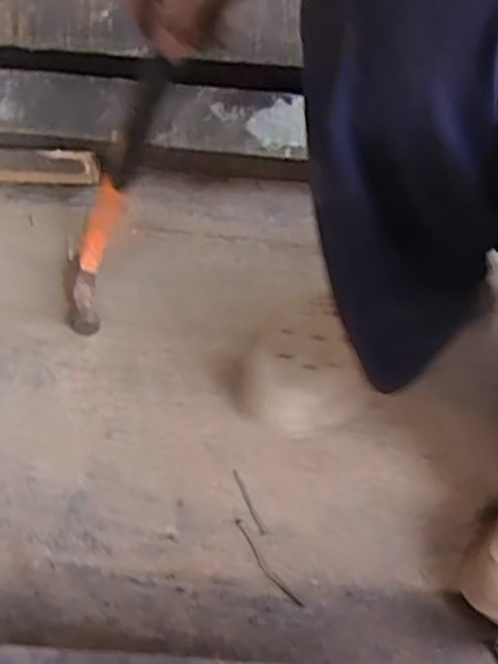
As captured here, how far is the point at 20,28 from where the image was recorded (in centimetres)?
78.4

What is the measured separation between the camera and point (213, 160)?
0.797 meters

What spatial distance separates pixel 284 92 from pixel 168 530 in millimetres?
480

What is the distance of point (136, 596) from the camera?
1.792 feet

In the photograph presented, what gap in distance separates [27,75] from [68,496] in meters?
0.479

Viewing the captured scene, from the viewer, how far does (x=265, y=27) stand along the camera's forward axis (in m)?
0.755

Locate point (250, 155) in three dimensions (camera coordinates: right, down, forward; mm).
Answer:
(1, -174, 793)

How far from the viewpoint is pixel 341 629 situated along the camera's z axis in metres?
0.521

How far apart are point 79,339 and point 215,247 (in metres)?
0.188

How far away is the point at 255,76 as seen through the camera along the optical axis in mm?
777

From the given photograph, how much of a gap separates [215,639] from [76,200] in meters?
0.525

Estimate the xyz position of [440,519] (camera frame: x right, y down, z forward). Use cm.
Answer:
(17.9, 17.8, 58.5)

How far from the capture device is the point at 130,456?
2.057ft

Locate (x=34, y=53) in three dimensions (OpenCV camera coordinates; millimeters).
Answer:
(-230, -274, 796)

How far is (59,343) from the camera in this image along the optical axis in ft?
2.320

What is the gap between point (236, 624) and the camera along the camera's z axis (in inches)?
20.83

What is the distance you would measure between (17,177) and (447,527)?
61.3 centimetres
